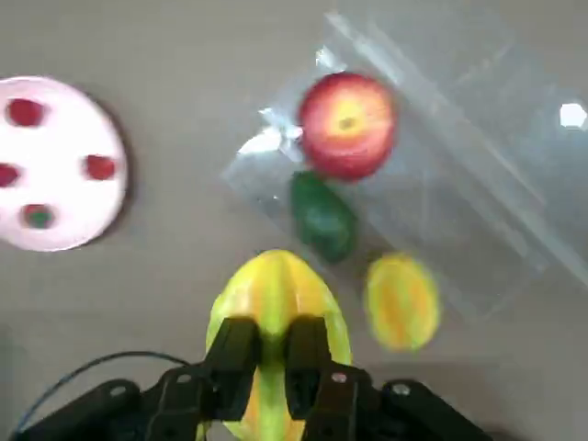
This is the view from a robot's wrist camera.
Prompt: Which is nearer in depth, point <66, 292> or point <360, 77>?
Response: point <360, 77>

Prompt: Please report the distance between the lens and point <234, 107>. (in cm) A rough figure will do. Don't use digits.
Response: forty centimetres

Prompt: For this image, determine the depth of point <296, 158>. (in cm) A rough figure will do. Don't use digits.
Response: forty-one centimetres

Prompt: Which one is farther, camera-wise: point <57, 272> or point <266, 54>?
Response: point <57, 272>

